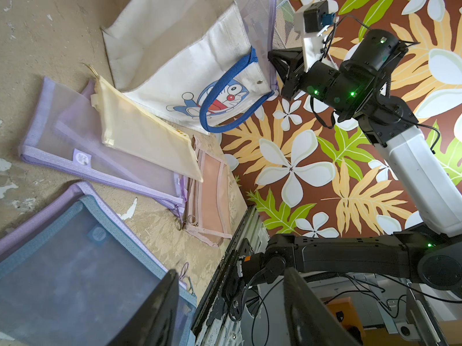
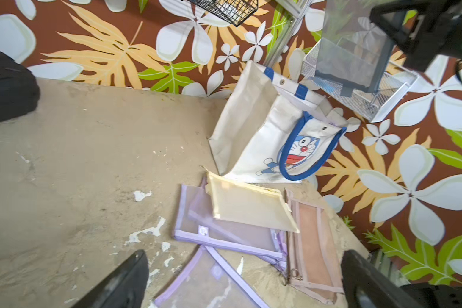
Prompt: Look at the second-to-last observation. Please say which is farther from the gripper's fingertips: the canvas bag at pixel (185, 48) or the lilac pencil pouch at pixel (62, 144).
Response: canvas bag

